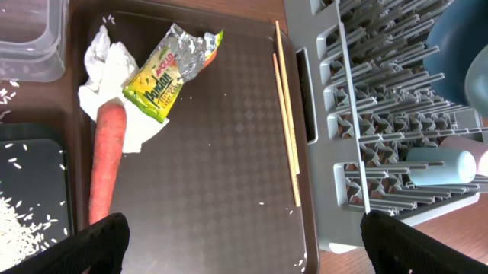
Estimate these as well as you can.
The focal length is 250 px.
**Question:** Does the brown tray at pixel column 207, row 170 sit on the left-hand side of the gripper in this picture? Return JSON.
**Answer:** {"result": true}

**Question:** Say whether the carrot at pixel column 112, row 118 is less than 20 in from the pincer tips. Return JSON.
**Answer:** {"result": true}

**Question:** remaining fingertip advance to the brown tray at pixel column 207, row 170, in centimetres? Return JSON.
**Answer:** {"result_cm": 19.7}

